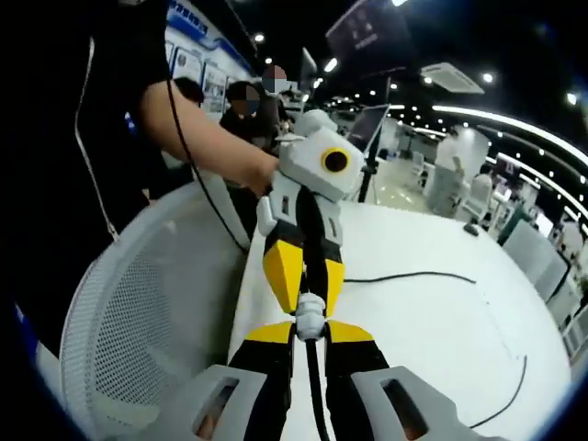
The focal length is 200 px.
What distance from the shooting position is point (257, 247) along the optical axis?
40.8 centimetres

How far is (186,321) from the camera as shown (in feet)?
0.66

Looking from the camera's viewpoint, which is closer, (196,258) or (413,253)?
(196,258)

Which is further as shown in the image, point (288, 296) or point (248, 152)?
point (248, 152)

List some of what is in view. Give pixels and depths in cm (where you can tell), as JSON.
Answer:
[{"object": "white mesh chair", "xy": [139, 303]}, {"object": "cable", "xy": [317, 387]}, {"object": "gland", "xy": [310, 310], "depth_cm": 11.2}]

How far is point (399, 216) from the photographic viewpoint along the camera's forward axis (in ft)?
2.22

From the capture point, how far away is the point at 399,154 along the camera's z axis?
526.2 centimetres

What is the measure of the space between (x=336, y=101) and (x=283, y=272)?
613.6cm

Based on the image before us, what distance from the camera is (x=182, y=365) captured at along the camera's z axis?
0.15 m

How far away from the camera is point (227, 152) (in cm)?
25.8

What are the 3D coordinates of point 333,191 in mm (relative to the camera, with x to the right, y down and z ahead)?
(35, -39, 208)

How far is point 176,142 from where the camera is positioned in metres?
0.23

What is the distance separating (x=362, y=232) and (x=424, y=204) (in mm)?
3891

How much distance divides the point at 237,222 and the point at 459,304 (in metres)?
0.54

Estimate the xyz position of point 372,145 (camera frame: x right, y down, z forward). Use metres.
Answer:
(0.302, -0.343, 0.730)

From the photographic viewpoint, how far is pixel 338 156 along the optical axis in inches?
7.14

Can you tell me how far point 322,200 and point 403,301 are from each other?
0.887 ft

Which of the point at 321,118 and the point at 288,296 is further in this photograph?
the point at 321,118
